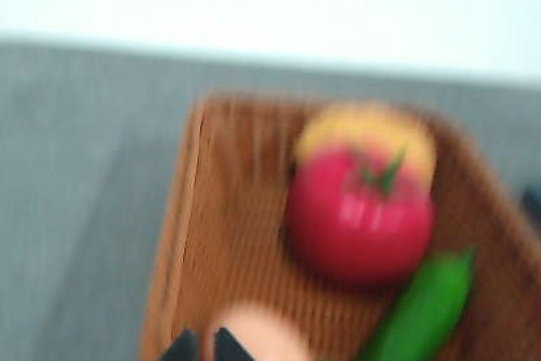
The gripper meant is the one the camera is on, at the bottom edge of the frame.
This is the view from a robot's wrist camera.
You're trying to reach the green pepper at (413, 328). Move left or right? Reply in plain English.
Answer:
With respect to the fingers, the green pepper at (413, 328) is located on the right.
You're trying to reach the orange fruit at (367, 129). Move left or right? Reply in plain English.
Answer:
With respect to the fingers, the orange fruit at (367, 129) is located on the right.
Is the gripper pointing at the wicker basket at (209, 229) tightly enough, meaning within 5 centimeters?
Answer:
no
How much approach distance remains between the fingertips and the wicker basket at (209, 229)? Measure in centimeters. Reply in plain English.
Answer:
The approach depth from the fingertips to the wicker basket at (209, 229) is about 21.8 centimeters.
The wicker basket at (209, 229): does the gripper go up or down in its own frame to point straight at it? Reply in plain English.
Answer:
In the end effector's frame, the vertical direction toward the wicker basket at (209, 229) is down.
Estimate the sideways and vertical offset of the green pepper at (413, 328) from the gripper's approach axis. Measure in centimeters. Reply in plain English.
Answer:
The in-plane displacement from the gripper axis to the green pepper at (413, 328) amounts to 9.8 centimeters to the right and 8.6 centimeters down.
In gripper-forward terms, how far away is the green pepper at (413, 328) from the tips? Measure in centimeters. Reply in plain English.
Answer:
The fingertips would draw level with the green pepper at (413, 328) after a forward move of 14.3 centimeters.
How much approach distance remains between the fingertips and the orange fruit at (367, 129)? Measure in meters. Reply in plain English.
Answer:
Measured along the approach axis, the fingertips are short of the orange fruit at (367, 129) by 0.284 meters.
